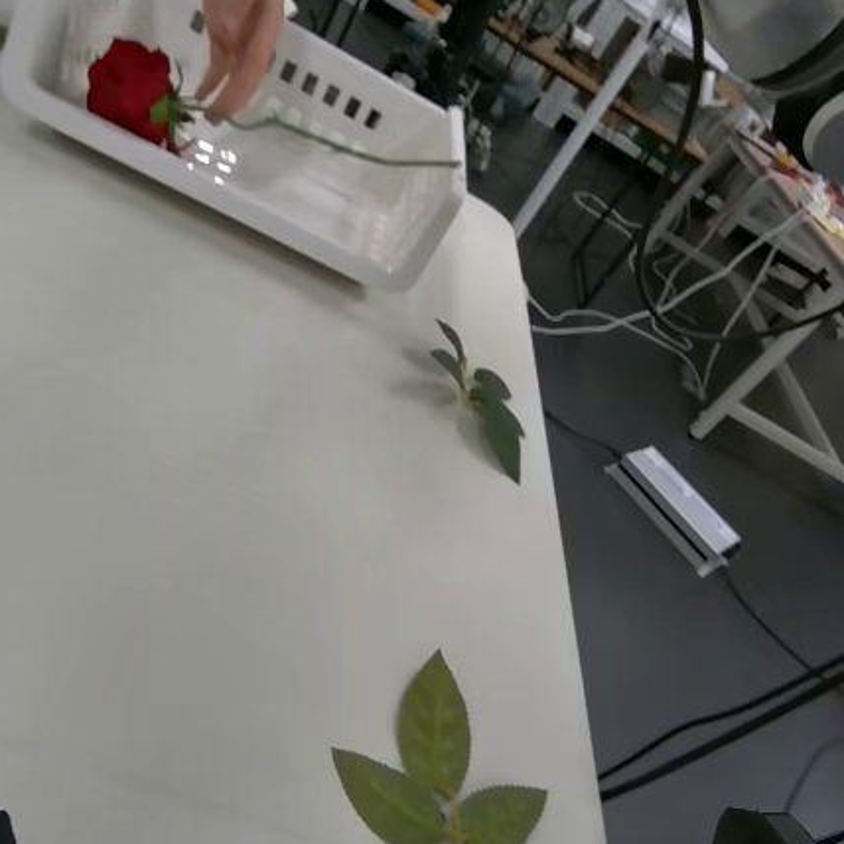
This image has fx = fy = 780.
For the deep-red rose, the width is 0.06 m.
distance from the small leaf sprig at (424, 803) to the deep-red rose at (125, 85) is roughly 0.55 m
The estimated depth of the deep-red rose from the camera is 0.59 m.
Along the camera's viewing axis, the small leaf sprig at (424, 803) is 0.36 m out.
